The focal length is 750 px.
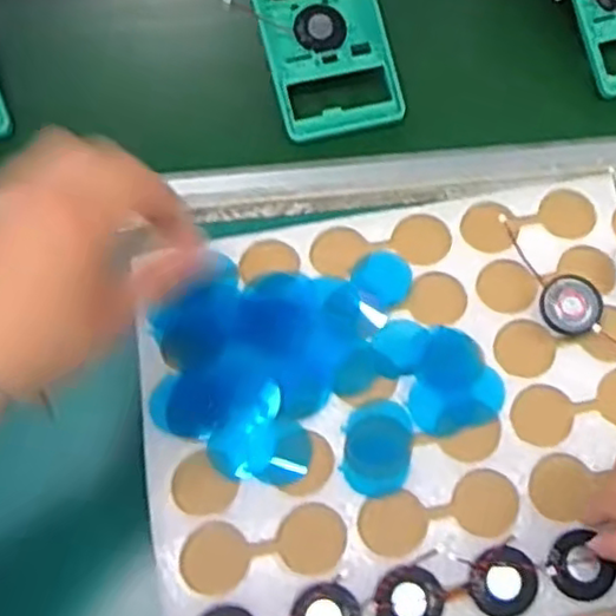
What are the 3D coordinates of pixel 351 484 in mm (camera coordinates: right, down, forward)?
(23, 91, 380)

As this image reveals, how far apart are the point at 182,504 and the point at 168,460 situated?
0.077ft

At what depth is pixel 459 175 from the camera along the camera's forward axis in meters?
0.487

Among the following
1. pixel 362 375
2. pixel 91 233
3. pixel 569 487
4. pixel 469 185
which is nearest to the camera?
pixel 91 233

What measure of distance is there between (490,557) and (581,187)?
227mm

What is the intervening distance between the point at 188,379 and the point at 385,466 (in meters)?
0.115

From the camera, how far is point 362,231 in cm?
44.3

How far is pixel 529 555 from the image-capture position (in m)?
0.354

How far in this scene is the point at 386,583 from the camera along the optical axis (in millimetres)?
357

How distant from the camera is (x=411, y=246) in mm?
435

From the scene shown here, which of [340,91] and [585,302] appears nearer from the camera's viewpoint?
[585,302]

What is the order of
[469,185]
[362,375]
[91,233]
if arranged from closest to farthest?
[91,233]
[362,375]
[469,185]

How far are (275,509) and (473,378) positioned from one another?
0.123m

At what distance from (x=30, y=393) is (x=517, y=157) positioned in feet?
1.081

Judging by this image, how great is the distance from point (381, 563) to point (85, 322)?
177 millimetres

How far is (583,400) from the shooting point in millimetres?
385

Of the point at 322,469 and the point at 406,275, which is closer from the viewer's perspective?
the point at 322,469

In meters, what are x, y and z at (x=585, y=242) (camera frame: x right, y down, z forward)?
(0.162, -0.039, 0.422)

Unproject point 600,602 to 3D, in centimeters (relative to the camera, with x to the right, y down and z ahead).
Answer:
(14.4, 14.6, 34.5)

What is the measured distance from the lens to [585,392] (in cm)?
38.6

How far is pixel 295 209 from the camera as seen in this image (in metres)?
0.489

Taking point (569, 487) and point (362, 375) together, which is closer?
point (569, 487)

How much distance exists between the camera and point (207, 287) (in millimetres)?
435
